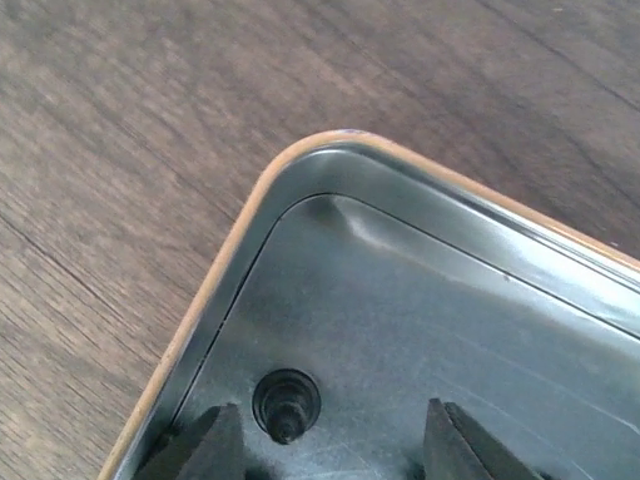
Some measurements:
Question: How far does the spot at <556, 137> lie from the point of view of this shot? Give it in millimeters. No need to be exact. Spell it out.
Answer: one hundred sixty-one millimetres

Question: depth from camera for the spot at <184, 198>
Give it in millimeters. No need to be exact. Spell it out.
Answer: one hundred fifty-four millimetres

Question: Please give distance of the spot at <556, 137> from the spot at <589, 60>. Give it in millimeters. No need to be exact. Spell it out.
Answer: thirty-one millimetres

